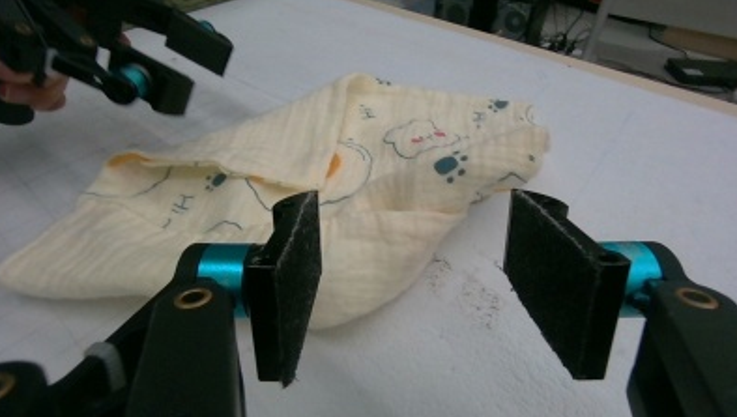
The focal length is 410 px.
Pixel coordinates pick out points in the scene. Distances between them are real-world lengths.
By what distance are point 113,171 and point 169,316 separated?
0.242 meters

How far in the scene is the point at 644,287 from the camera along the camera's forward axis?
0.070 meters

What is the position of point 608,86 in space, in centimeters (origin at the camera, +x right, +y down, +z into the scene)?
(21.5, -10.9, 35.9)

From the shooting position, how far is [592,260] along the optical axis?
6.8 cm

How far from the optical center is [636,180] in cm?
26.4

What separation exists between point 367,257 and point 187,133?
0.187 m

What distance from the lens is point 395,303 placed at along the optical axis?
0.195 meters

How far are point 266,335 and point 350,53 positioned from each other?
0.378 meters

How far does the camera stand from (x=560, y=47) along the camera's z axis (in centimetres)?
195.6

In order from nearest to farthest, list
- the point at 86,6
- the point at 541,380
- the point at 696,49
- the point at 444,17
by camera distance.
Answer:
the point at 541,380, the point at 86,6, the point at 444,17, the point at 696,49

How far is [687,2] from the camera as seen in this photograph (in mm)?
1425

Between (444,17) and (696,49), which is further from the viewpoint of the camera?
(696,49)

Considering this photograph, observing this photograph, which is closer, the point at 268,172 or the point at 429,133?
the point at 268,172

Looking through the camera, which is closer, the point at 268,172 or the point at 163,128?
the point at 268,172

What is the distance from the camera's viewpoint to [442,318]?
189mm

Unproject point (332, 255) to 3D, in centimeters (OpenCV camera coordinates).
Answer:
(-1.7, 2.2, 19.2)

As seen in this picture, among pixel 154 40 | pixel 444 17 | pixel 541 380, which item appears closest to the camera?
pixel 541 380

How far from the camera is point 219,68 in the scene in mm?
269

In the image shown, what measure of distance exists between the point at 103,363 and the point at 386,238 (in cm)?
14.4

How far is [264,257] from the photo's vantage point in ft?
0.246

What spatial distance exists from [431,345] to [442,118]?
18.5 centimetres

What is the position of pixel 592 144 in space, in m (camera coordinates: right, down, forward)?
(0.163, -0.046, 0.293)

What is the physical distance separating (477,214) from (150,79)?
0.676ft
